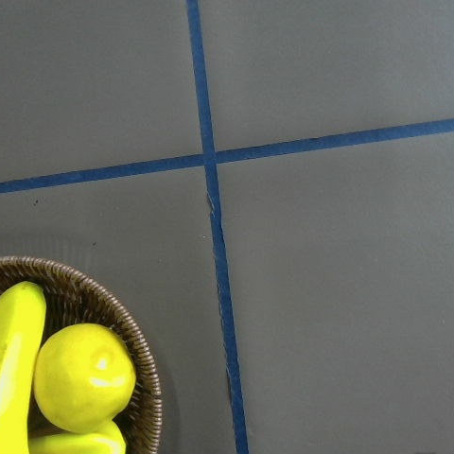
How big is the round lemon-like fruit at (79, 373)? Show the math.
Physical size ≈ 7.3 cm
Edges: (55, 334), (109, 420)
Apparent size = sqrt((109 - 55)^2 + (420 - 334)^2) = 102 px
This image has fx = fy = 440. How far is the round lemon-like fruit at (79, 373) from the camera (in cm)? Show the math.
Depth = focal length * physical size / apparent size = 440 * 7.3 / 102 = 31.5 cm
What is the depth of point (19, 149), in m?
0.389
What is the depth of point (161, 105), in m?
0.374
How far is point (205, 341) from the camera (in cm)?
36.9
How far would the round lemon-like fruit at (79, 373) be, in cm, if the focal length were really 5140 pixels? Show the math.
Depth = focal length * physical size / apparent size = 5140 * 7.3 / 102 = 367.9 cm
